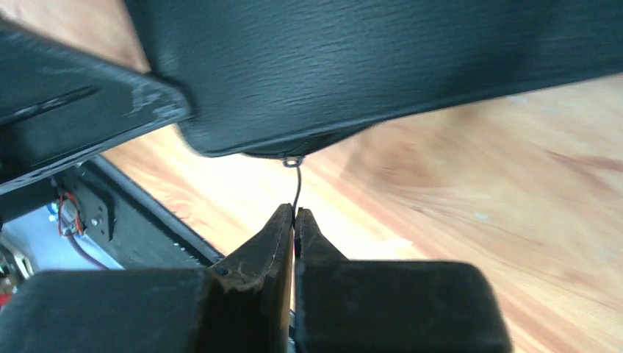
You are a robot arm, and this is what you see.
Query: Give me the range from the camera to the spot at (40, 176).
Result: ~12.8 centimeters
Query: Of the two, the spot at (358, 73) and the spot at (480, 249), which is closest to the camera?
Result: The spot at (358, 73)
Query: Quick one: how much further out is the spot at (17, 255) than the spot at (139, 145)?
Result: ~33.8 centimeters
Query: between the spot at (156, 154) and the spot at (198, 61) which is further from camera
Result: The spot at (156, 154)
